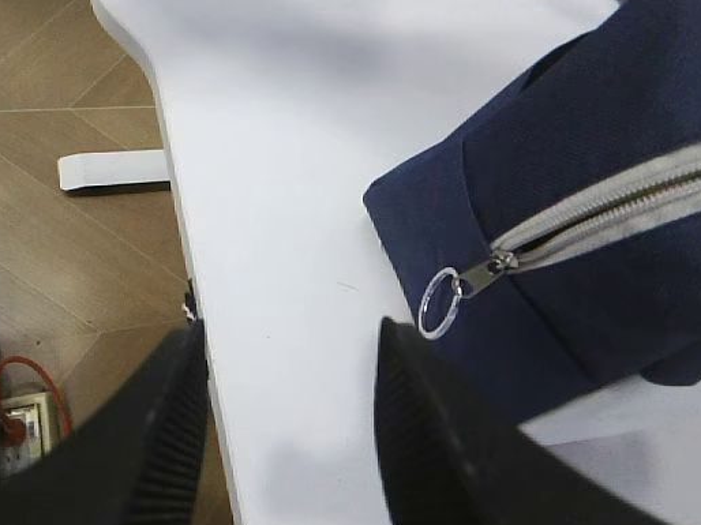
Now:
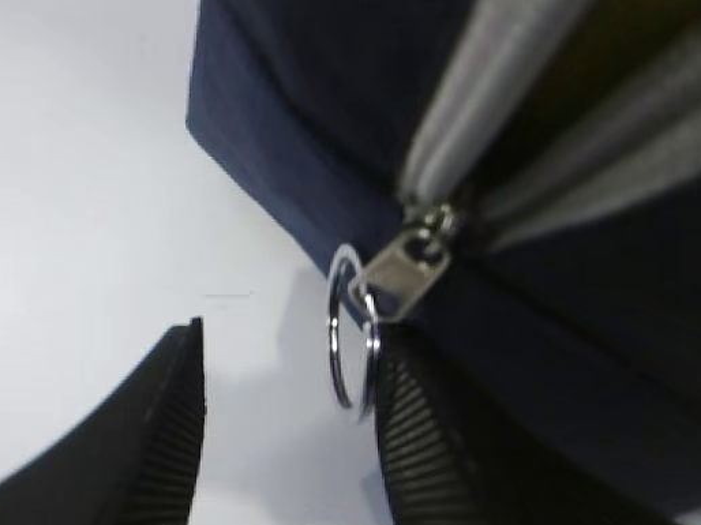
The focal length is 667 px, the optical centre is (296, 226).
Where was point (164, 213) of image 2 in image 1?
[323, 238]
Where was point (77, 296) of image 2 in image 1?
[271, 264]
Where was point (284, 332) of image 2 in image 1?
[369, 319]
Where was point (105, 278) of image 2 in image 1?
[286, 261]
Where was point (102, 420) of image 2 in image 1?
on the gripper
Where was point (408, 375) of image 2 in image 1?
on the gripper
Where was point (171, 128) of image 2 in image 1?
[336, 196]
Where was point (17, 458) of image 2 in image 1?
[227, 333]
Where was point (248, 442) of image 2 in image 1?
[340, 367]
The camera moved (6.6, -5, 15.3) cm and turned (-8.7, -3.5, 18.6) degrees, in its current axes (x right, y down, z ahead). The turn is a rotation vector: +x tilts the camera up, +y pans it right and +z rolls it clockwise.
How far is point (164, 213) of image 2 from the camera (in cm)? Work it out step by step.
In image 1: (323, 238)
Lens distortion: small
Without the rotation = (323, 238) rotated by (8.7, 3.5, -18.6) degrees = (350, 122)
Shift in x = 350 - 164 = 186 px
Pixels from centre = 350 - 296 = 54 px
Depth = (focal length * move right - pixels from centre * move ahead) / shift = (667 * 6.6 - 54 * 15.3) / 186 = (4402.2 - 826.2) / 186 = 3576 / 186 = 19.2 cm
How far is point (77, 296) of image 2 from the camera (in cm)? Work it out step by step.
In image 1: (271, 264)
Lens distortion: small
Without the rotation = (271, 264) rotated by (8.7, 3.5, -18.6) degrees = (308, 164)
Shift in x = 308 - 77 = 231 px
Pixels from centre = 308 - 296 = 12 px
Depth = (focal length * move right - pixels from centre * move ahead) / shift = (667 * 6.6 - 12 * 15.3) / 231 = (4402.2 - 183.6) / 231 = 4218.6 / 231 = 18.3 cm
